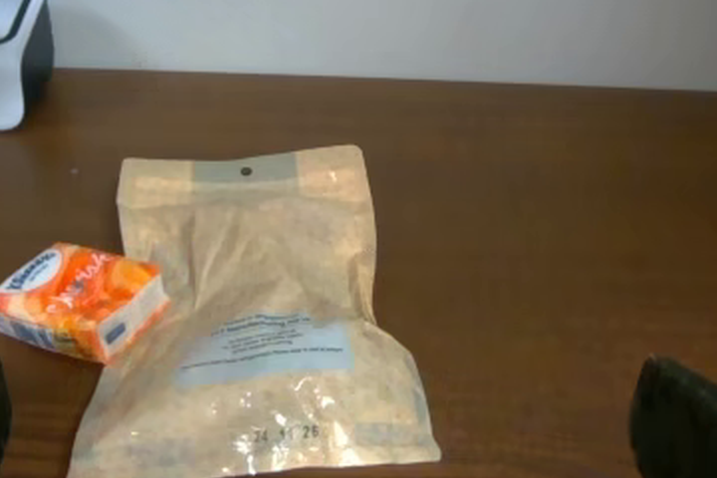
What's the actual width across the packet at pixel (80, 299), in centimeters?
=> The breadth of the packet at pixel (80, 299) is about 5.0 cm.
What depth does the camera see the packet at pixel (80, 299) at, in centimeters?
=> Along the camera's viewing axis, the packet at pixel (80, 299) is 30.1 cm out.
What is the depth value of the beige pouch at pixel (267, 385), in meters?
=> In camera coordinates, the beige pouch at pixel (267, 385) has a depth of 0.264 m.
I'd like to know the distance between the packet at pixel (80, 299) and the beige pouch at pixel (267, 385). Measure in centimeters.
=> Taking depth into account, the packet at pixel (80, 299) and the beige pouch at pixel (267, 385) are 10.1 cm apart.
